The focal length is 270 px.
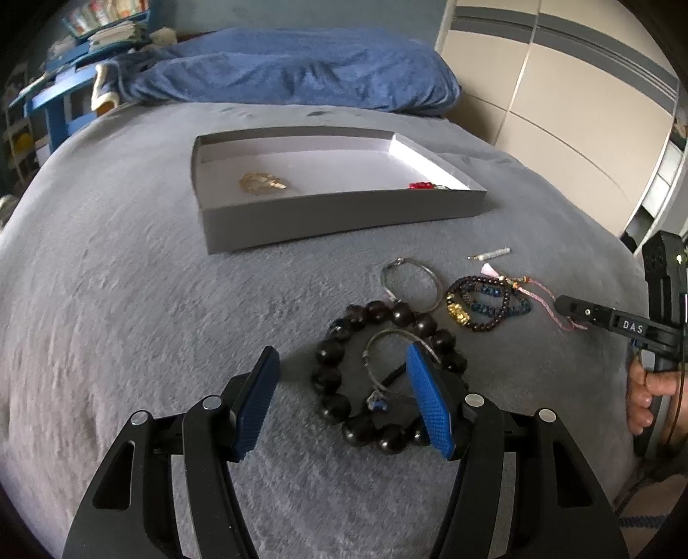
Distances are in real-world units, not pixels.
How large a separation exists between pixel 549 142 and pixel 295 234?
1444 mm

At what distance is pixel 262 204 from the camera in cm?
15.2

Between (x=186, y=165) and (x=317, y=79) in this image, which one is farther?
(x=317, y=79)

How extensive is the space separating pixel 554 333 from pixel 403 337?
0.485 ft

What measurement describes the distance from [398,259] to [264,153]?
0.741 ft

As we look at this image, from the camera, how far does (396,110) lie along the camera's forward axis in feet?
2.607

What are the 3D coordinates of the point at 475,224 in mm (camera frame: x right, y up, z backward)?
(149, 68, -269)

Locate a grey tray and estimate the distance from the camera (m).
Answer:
[326,211], 0.180 m

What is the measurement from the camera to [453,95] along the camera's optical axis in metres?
0.775

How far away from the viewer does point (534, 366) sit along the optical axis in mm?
145

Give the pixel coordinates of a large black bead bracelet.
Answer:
(366, 374)

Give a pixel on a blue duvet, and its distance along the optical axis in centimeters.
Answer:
[292, 69], 66.2 centimeters

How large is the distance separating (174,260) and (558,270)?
39.3cm

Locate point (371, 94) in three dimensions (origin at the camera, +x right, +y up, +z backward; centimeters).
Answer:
(9.7, 67.2, -76.1)

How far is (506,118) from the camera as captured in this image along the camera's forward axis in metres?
1.083

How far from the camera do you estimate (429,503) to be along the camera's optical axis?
0.274 feet

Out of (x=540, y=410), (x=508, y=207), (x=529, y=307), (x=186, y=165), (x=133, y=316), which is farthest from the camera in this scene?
(x=508, y=207)

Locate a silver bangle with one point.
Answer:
[412,280]

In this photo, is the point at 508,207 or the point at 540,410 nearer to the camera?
the point at 540,410

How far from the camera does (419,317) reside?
0.500ft

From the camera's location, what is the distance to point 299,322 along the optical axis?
14.4cm
